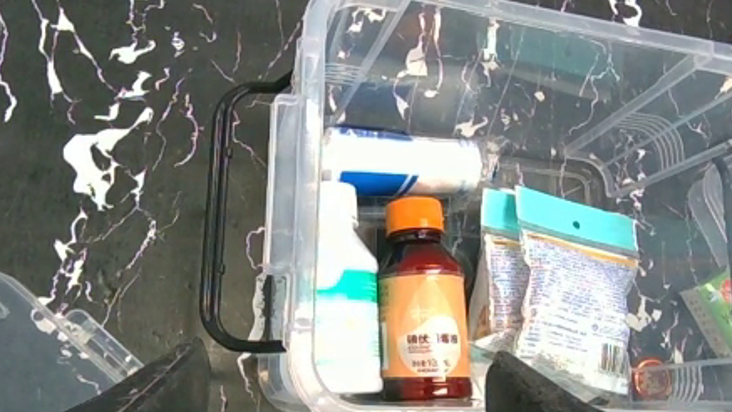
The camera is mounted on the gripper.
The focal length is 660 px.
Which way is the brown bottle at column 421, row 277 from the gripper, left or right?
Should be right.

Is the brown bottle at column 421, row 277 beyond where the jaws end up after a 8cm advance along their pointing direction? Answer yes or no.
Yes

